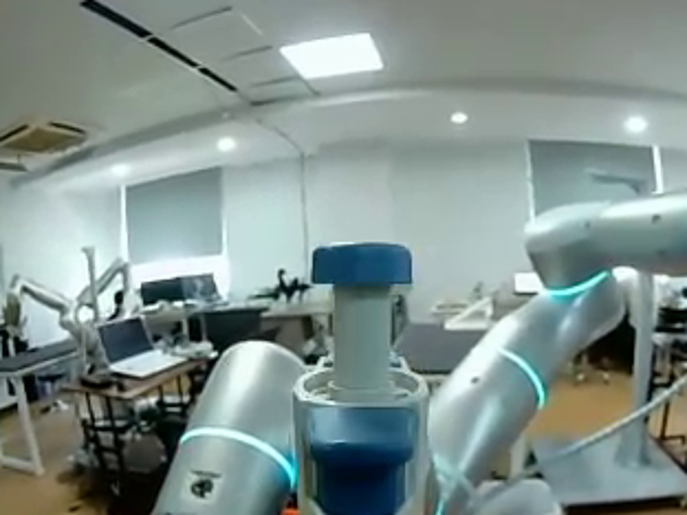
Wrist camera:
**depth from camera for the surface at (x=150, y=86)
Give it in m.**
3.15 m

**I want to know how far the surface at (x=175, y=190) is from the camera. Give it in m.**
5.93 m

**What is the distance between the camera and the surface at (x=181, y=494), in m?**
0.28 m

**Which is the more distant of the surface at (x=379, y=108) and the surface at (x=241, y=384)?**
The surface at (x=379, y=108)

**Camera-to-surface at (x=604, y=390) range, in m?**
3.54 m

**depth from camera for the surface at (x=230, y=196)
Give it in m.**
5.77 m

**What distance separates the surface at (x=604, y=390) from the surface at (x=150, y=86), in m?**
4.46 m

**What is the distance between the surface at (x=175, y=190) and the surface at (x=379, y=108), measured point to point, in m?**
3.17 m

